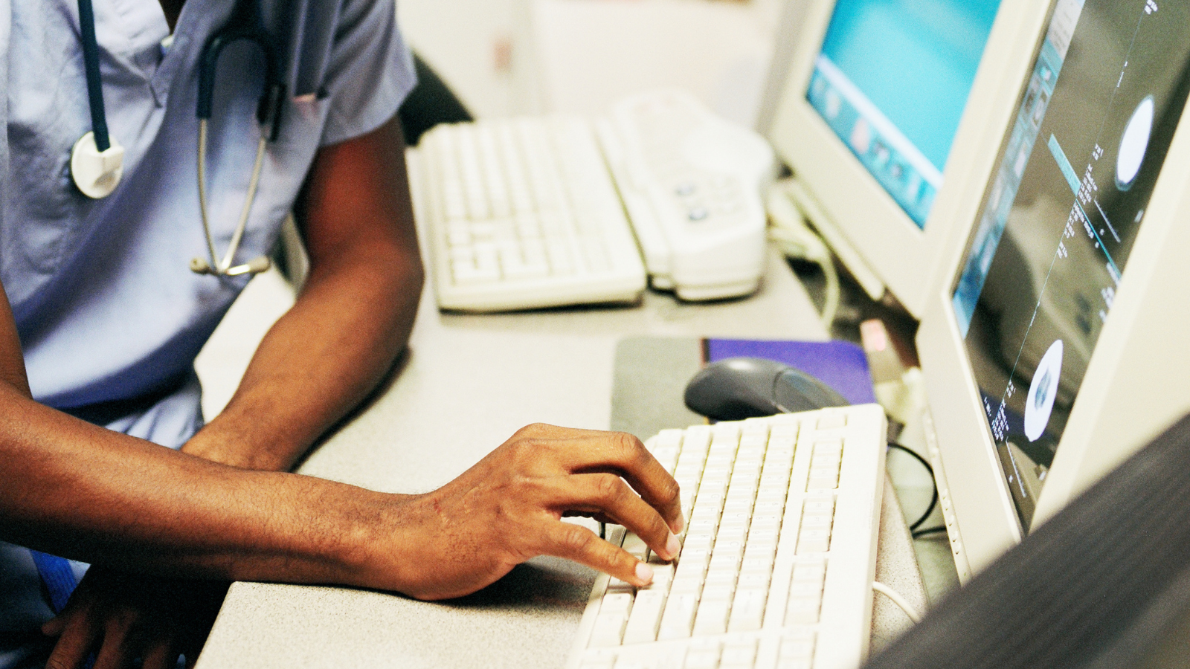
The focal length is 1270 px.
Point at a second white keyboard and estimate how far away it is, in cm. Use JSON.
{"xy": [526, 217], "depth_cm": 101.6}
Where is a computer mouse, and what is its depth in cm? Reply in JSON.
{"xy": [756, 389], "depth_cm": 80.3}
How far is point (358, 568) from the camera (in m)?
0.69
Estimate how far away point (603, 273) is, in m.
0.95
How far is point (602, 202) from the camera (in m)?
1.04
